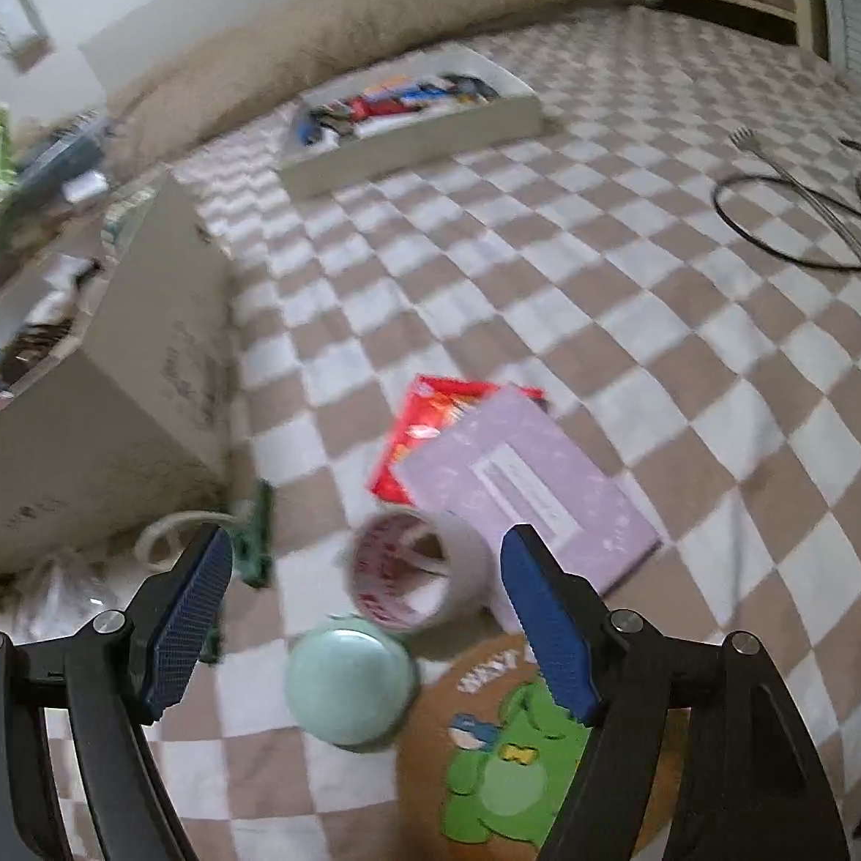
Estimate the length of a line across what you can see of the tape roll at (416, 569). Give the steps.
True size ≈ 5.3 cm
Edges: (348, 593), (483, 538)
Size in pixels = √((483 - 348)² + (593 - 538)²) = 146 px
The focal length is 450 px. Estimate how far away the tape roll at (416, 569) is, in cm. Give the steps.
Depth = focal length × true size / size in pixels = 450 × 5.3 / 146 = 16.3 cm
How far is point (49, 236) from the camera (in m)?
0.399
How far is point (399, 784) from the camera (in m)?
0.110
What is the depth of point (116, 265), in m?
0.190
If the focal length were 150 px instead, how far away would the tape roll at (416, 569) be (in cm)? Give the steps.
Depth = focal length × true size / size in pixels = 150 × 5.3 / 146 = 5.4 cm
